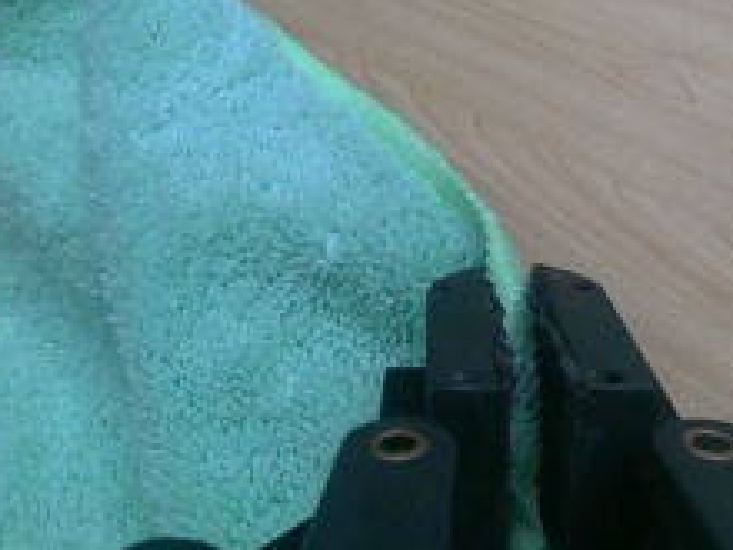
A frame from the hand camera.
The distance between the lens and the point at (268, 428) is 132 mm.
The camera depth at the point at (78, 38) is 210 mm.
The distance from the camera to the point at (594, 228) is 208 mm.
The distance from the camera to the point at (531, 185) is 222 mm.
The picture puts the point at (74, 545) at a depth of 158 mm.
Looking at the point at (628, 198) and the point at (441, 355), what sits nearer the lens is the point at (441, 355).
